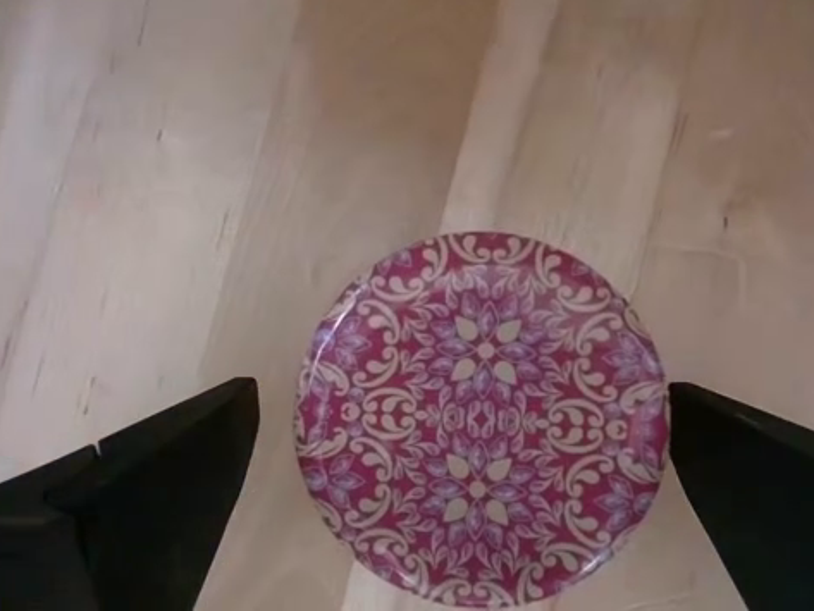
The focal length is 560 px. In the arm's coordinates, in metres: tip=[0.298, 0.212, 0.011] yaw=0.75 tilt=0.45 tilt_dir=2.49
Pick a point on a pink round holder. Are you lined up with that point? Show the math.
Pink round holder: at (479, 419)
Going straight down, the gripper lands at: (457, 404)
Gap right in the picture ≈ 0.004 m
Gap up in the picture ≈ -0.001 m
Picture right, in the arm's axes = (cos(yaw), sin(yaw)) = (cos(0.75), sin(0.75)) = (0.732, 0.682)
Picture up, in the arm's axes = (-sin(yaw), cos(yaw)) = (-0.682, 0.732)
Move = gap right × picture right + gap up × picture up = 0.004 × (0.732, 0.682) + (-0.001) × (-0.682, 0.732) = (0.004, 0.002) m
New position = tip + move = (0.298, 0.212) + (0.004, 0.002) = (0.302, 0.214) m
Distance to move = √(0.004² + 0.002²) = 0.004 m
Lined up (within 0.02 m)? 0.004 < 0.02, so yes
